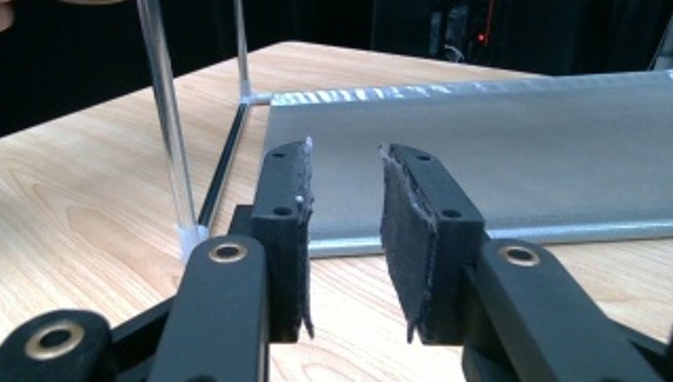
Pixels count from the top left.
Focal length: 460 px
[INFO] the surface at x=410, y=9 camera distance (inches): 59
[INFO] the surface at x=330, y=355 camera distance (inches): 8
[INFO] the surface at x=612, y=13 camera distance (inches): 61
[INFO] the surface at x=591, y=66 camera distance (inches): 63
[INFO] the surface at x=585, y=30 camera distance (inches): 59
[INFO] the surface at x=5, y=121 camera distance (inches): 38
